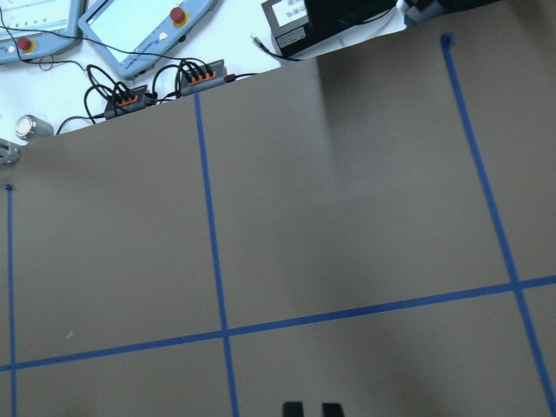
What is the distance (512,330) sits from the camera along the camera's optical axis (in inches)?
19.65

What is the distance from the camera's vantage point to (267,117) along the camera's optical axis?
2.120ft

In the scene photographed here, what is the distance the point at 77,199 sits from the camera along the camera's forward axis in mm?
714

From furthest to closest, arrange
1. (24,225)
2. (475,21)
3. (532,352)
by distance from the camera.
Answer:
(24,225) → (475,21) → (532,352)

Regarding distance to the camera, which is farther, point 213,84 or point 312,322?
point 213,84

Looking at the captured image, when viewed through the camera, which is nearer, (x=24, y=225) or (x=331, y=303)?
(x=331, y=303)

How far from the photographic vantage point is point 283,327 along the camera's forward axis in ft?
1.883

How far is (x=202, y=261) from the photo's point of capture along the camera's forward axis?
2.056 ft

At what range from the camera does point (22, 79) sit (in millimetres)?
934

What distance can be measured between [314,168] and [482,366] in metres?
0.343

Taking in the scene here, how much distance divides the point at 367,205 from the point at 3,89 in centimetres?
90.2

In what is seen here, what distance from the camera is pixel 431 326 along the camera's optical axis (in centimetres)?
52.4

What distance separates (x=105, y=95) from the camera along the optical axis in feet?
2.884

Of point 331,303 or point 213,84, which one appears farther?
point 213,84

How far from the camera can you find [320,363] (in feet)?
1.808

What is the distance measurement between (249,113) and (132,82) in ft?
1.139

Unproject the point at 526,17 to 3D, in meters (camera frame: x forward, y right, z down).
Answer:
(0.571, 0.354, -0.271)

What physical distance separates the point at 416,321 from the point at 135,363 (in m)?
0.424

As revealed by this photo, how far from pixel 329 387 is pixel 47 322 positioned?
19.03 inches

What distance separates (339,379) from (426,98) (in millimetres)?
414

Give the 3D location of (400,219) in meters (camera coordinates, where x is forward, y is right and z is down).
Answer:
(0.561, 0.169, 0.017)

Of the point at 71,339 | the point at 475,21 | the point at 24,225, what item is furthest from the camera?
the point at 24,225

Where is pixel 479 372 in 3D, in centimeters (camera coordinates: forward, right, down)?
(50.0, 25.0, 20.6)
